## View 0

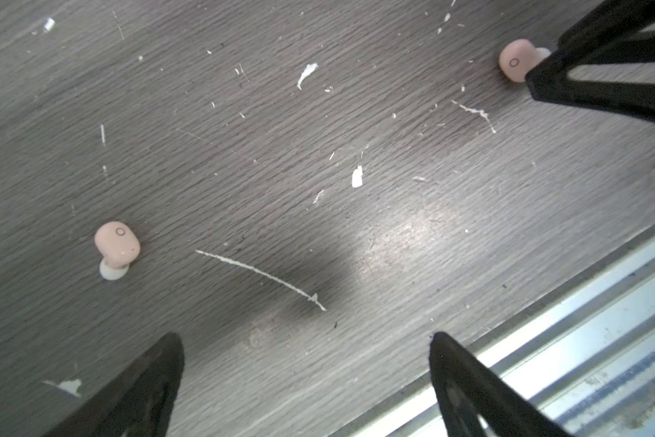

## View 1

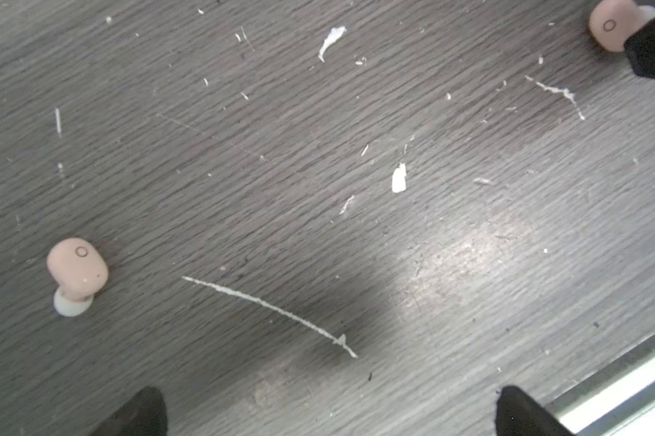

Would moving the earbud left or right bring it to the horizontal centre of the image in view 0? right
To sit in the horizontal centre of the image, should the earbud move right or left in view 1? right
